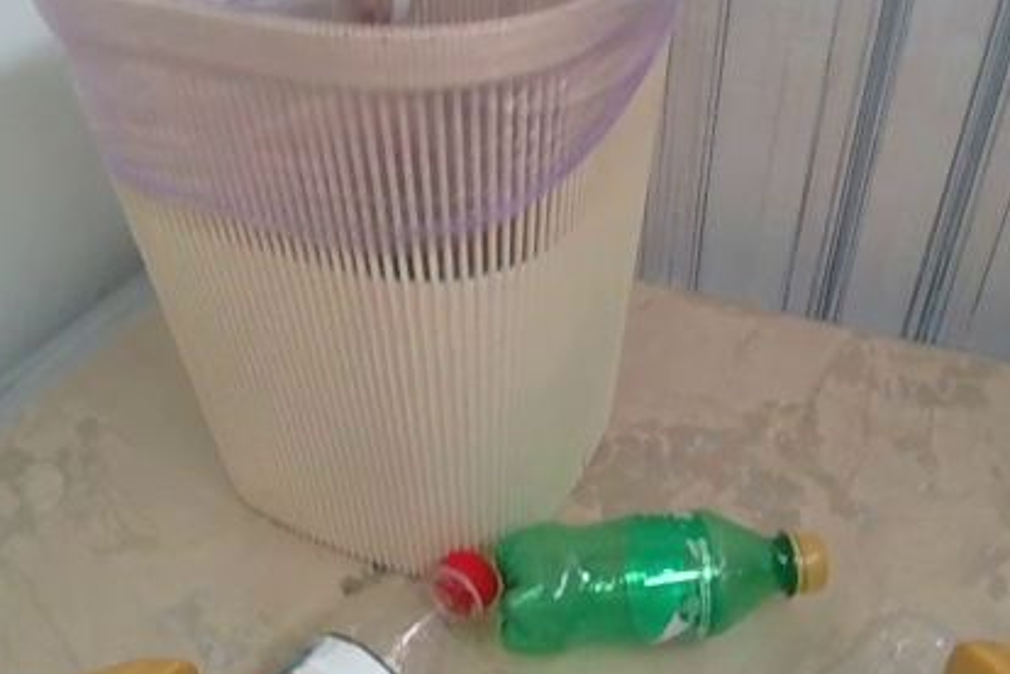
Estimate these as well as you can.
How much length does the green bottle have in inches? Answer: 6.1 in
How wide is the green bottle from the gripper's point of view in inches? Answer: 2.3 in
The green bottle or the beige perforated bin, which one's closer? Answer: the beige perforated bin
